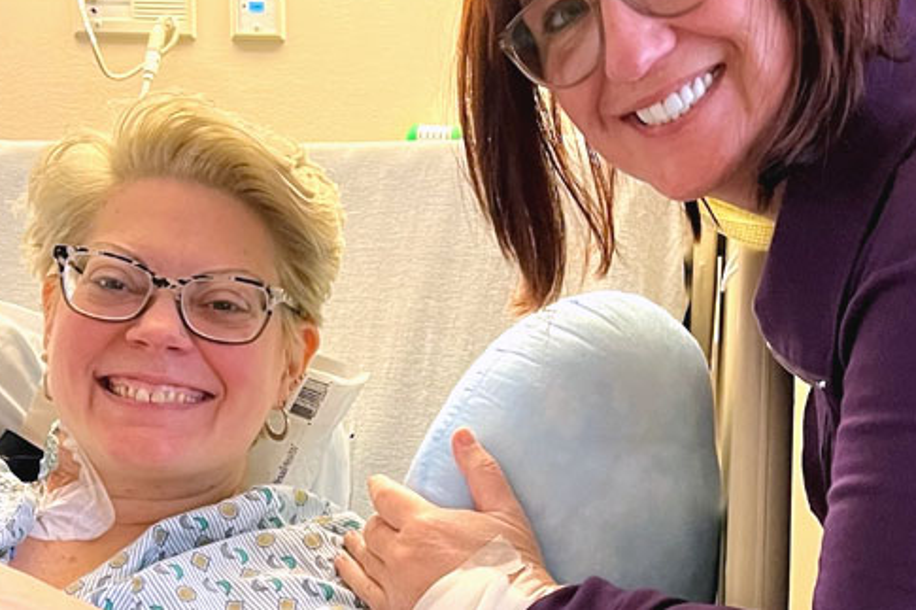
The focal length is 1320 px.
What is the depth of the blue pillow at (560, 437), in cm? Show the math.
Edges: (405, 478), (721, 478)
True span ≈ 29.2 cm
Span in the image = 721 - 405 = 316 px
Distance from the camera = focal length * true span / span in the image = 1320 * 29.2 / 316 = 122.0 cm
